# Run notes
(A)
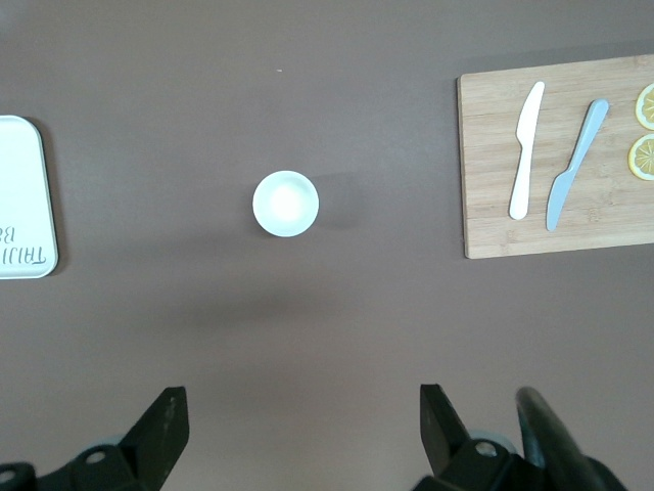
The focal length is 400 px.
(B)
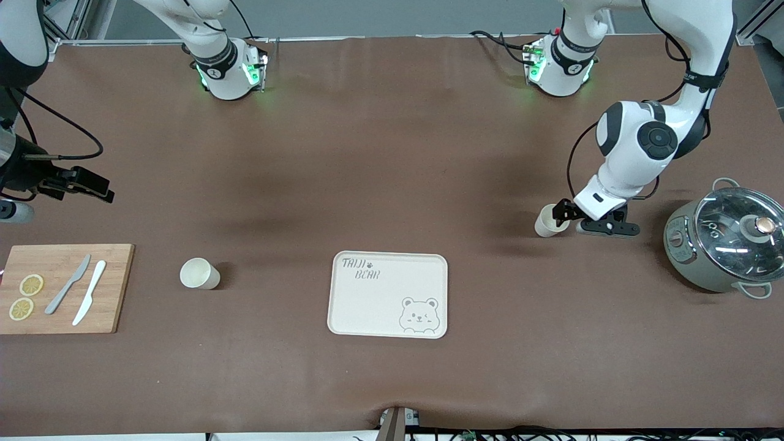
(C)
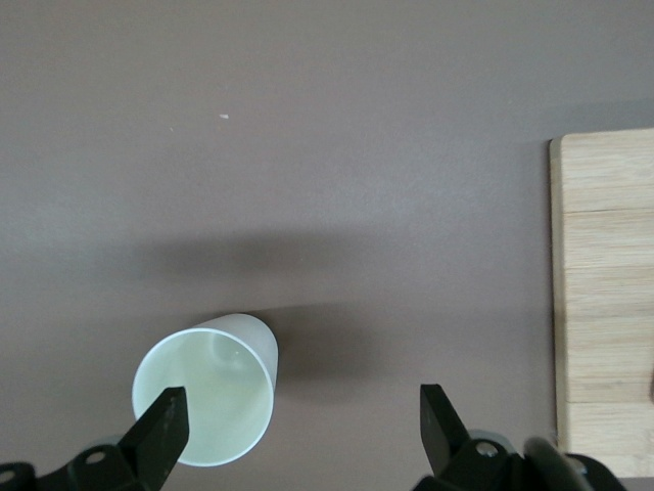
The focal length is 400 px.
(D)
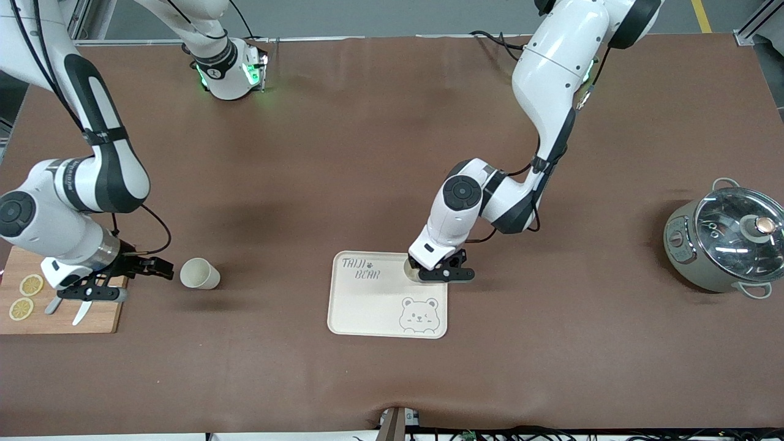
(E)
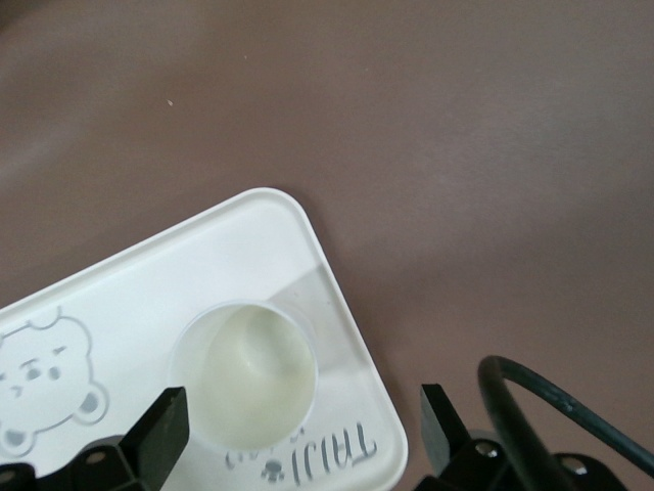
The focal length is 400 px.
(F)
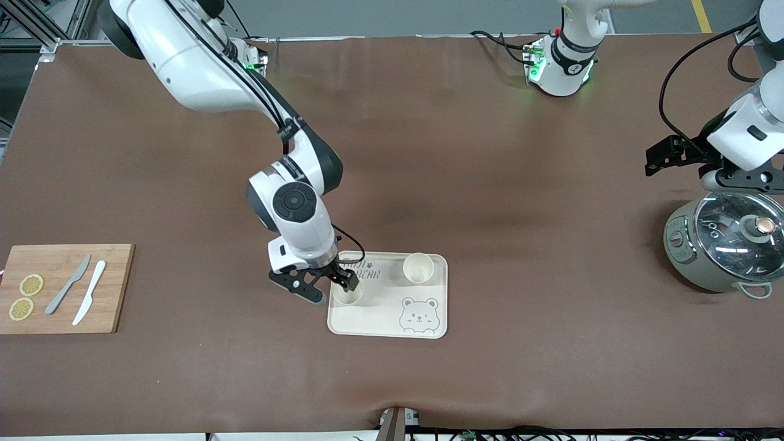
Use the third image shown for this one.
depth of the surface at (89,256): 28.9 cm.
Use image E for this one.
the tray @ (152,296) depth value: 28.8 cm.
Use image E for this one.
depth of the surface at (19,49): 30.1 cm.
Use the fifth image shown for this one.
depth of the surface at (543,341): 26.7 cm.
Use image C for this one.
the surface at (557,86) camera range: 27.2 cm.
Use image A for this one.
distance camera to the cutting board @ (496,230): 52.5 cm.
